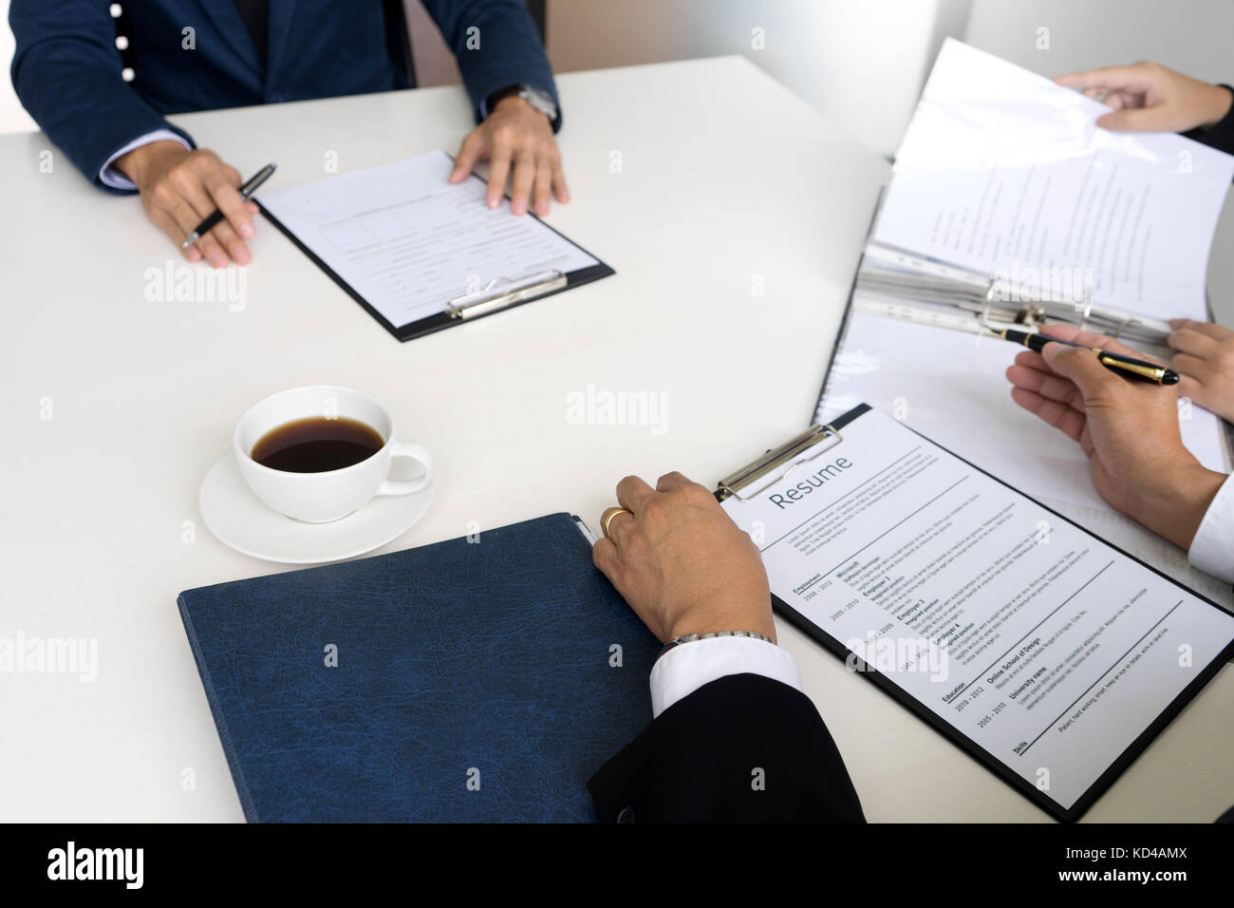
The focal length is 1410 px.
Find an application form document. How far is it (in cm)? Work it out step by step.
Position in the image: (419, 235)
Opposite edges: (263, 205), (599, 262)
Size in the image = √((599 - 263)² + (262 - 205)²) = 341 px
True size ≈ 25.9 cm
Depth = focal length × true size / size in the image = 1410 × 25.9 / 341 = 107.1 cm
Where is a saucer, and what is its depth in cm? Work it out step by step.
Position in the image: (296, 535)
Opposite edges: (202, 513), (410, 528)
Size in the image = √((410 - 202)² + (528 - 513)²) = 209 px
True size ≈ 11.8 cm
Depth = focal length × true size / size in the image = 1410 × 11.8 / 209 = 79.6 cm
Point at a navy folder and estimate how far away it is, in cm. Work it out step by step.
Position in the image: (427, 681)
Opposite edges: (209, 695), (653, 658)
Size in the image = √((653 - 209)² + (695 - 658)²) = 446 px
True size ≈ 22.8 cm
Depth = focal length × true size / size in the image = 1410 × 22.8 / 446 = 72.1 cm
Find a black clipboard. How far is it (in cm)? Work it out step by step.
Position in the image: (465, 302)
Opposite edges: (271, 222), (616, 272)
Size in the image = √((616 - 271)² + (272 - 222)²) = 349 px
True size ≈ 24.8 cm
Depth = focal length × true size / size in the image = 1410 × 24.8 / 349 = 100.2 cm
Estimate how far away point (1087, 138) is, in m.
1.102
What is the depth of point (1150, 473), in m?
0.851
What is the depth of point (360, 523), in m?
0.809
